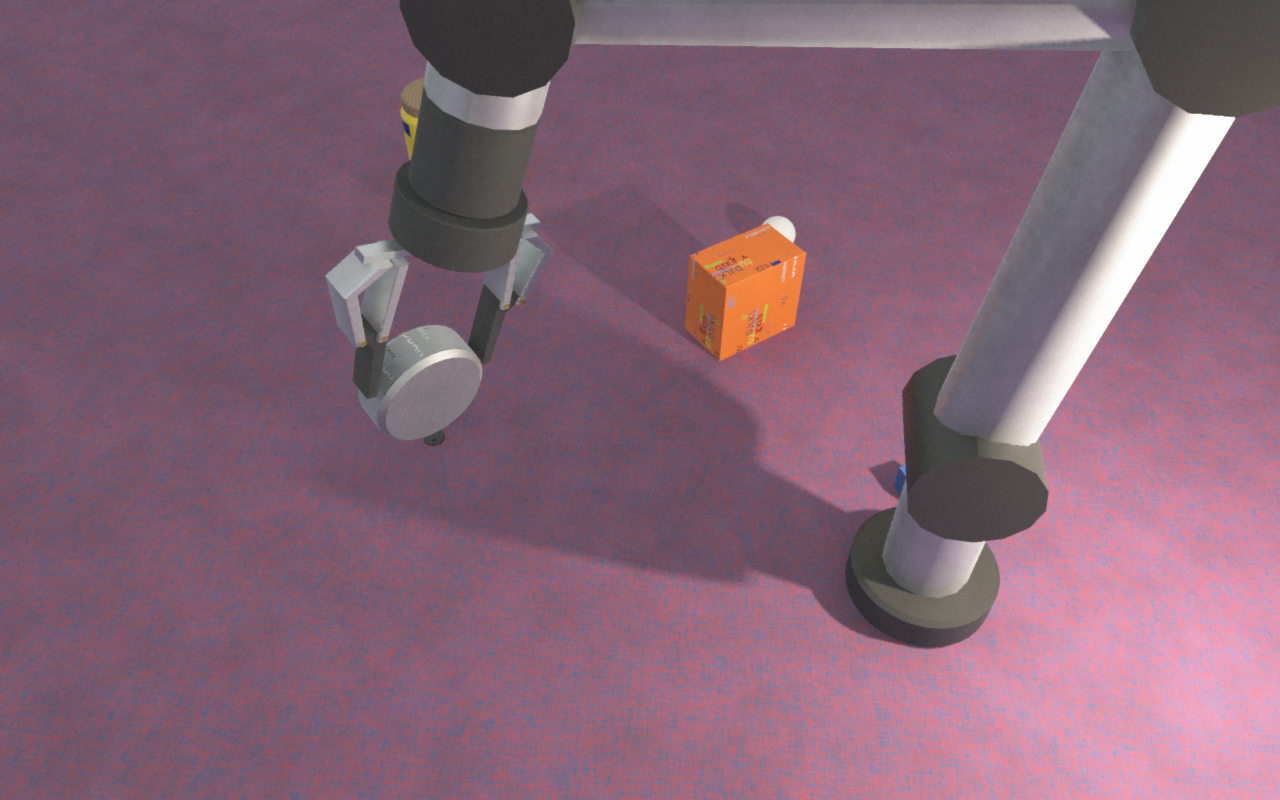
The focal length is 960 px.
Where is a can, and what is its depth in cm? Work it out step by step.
Location: (423, 383)
Edges: (374, 421), (465, 343)
Size in the image = √((465 - 374)² + (421 - 343)²) = 120 px
Actual size ≈ 8.1 cm
Distance = focal length · actual size / size in the image = 960 · 8.1 / 120 = 64.8 cm
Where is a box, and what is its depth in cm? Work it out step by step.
Location: (743, 290)
Edges: (686, 316), (804, 262)
Size in the image = √((804 - 686)² + (316 - 262)²) = 130 px
Actual size ≈ 12.6 cm
Distance = focal length · actual size / size in the image = 960 · 12.6 / 130 = 93.0 cm
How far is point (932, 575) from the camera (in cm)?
70.3
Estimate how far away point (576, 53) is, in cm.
139.5
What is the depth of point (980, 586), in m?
0.730
